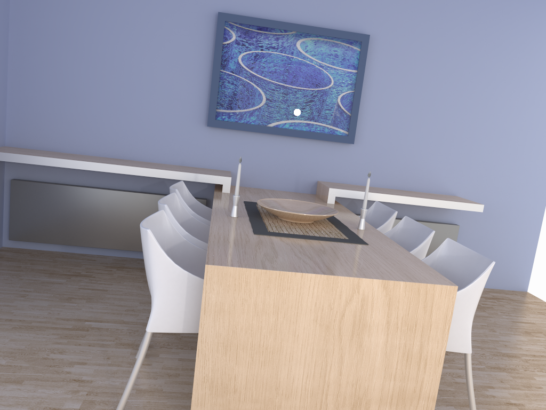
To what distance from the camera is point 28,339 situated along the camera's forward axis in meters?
2.49

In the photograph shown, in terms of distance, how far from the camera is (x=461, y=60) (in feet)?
13.4

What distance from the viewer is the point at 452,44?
4.06 m

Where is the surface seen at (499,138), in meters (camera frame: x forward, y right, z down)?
(4.25, 2.04, -0.60)

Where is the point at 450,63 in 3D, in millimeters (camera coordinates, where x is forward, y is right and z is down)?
(4086, 1532, -1219)

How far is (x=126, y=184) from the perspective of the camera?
3.97 m

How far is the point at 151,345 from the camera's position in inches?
102

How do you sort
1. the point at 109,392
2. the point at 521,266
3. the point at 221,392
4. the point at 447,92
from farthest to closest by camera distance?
1. the point at 521,266
2. the point at 447,92
3. the point at 109,392
4. the point at 221,392

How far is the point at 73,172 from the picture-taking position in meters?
3.92

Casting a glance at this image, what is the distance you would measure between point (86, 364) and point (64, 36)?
2.65 meters

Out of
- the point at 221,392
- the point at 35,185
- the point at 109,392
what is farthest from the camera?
the point at 35,185

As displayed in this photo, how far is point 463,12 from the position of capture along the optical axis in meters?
4.02

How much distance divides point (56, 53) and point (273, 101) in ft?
5.78

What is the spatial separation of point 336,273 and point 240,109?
7.71 ft

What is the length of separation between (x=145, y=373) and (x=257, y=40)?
268cm

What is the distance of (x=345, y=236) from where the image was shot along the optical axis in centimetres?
254

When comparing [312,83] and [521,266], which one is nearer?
[312,83]

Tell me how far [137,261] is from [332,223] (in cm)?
193

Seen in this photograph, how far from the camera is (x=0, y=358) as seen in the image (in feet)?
7.48

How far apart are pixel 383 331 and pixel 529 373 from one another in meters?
1.51

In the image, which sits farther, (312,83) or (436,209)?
(436,209)

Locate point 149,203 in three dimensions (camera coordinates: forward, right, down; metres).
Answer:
(3.94, -1.03, -0.02)
